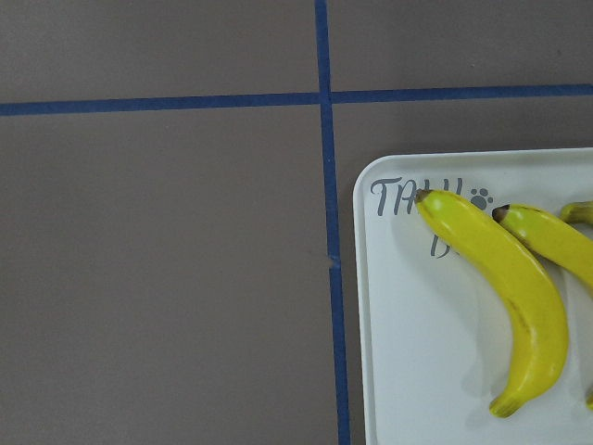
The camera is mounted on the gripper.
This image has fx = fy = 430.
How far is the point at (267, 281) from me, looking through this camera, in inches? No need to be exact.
14 inches

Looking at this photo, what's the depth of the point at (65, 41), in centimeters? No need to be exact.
35 centimeters

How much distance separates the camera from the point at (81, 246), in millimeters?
346 millimeters

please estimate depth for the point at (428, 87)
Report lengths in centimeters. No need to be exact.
36 centimeters

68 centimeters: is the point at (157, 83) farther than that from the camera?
nope

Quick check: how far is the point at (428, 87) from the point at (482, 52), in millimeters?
56 millimeters

